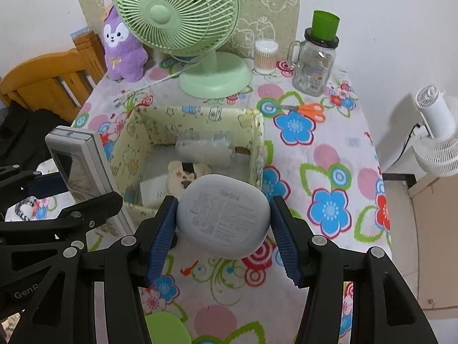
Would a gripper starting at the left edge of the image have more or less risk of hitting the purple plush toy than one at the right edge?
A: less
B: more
B: more
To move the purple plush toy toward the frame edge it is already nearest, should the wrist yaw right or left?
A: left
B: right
B: right
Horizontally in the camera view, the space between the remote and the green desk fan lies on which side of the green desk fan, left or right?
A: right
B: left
B: left
